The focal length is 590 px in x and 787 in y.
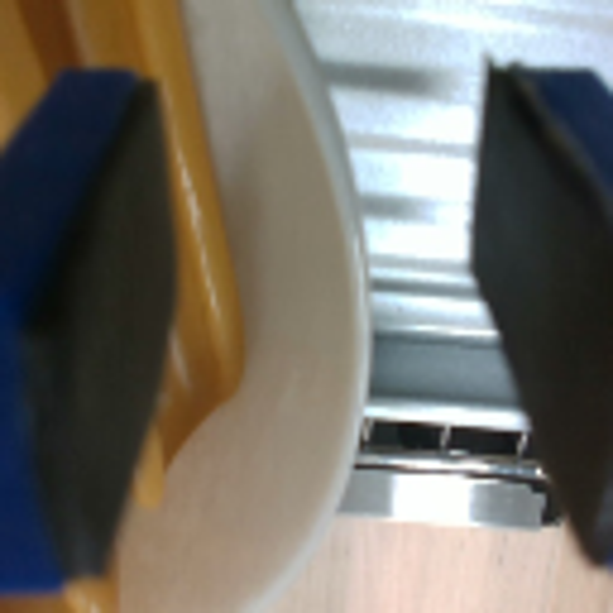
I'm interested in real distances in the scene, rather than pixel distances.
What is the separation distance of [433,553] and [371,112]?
164 millimetres

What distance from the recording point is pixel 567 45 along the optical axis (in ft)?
0.641

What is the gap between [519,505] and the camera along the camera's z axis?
268mm

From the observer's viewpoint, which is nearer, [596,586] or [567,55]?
[567,55]

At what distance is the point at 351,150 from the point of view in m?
0.209

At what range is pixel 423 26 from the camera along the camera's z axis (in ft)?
0.632

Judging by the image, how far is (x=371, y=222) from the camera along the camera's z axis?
0.219m

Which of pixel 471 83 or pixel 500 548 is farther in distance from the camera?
pixel 500 548

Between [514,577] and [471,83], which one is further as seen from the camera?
[514,577]

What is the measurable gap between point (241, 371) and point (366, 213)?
2.49 inches

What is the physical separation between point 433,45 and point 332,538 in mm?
173

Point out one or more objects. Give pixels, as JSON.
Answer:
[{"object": "food", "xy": [203, 265]}]

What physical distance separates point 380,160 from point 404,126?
0.012 metres

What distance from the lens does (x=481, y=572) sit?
287 millimetres

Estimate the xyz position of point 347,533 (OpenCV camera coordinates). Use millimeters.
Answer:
(19, 81, 280)

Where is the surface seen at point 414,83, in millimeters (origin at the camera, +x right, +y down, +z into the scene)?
(36, -56, 199)

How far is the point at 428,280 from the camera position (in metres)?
0.228

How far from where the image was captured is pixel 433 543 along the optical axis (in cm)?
28.0
